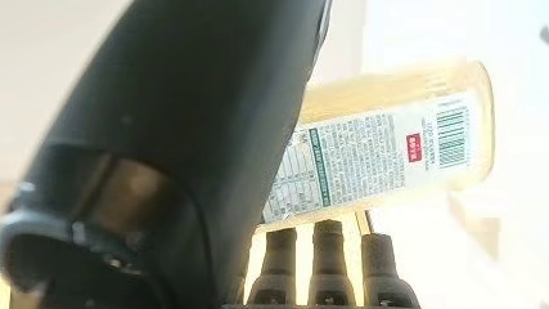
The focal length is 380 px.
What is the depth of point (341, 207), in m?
0.18
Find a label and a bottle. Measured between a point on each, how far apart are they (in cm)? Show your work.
Label: pixel (343, 160), depth ≈ 17.5 cm
Bottle: pixel (377, 139), depth ≈ 17.4 cm
Difference in the image plane ≈ 1.7 cm
Depth difference = 17.5 - 17.4 = 0.1 cm
Total distance = √(difference in the image plane² + depth difference²) = √(1.7² + 0.1²) = 1.7 cm
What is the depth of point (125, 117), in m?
0.05
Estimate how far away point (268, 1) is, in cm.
6.5
